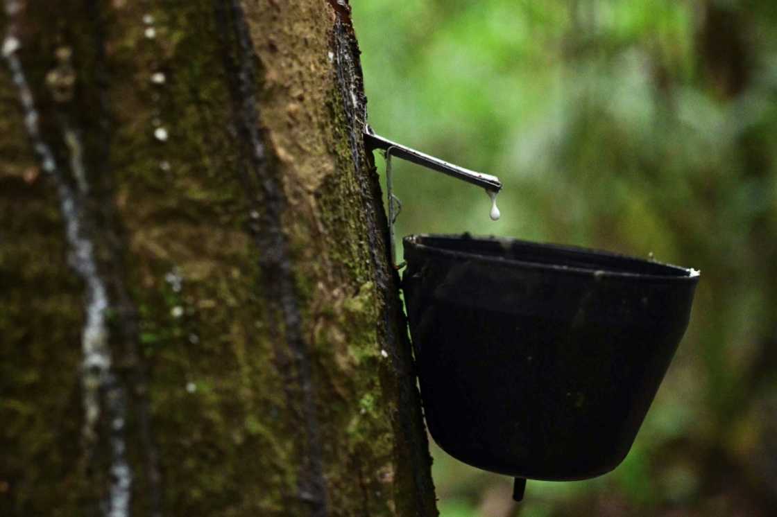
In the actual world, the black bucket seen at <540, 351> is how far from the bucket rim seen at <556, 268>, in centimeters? About 4 centimeters
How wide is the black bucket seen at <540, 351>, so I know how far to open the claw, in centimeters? About 13 centimeters
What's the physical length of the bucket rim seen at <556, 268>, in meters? About 0.15 meters
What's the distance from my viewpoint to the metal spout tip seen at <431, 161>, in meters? About 0.62 meters
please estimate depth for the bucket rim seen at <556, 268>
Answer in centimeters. About 55 centimeters
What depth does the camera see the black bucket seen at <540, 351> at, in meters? About 0.57 meters
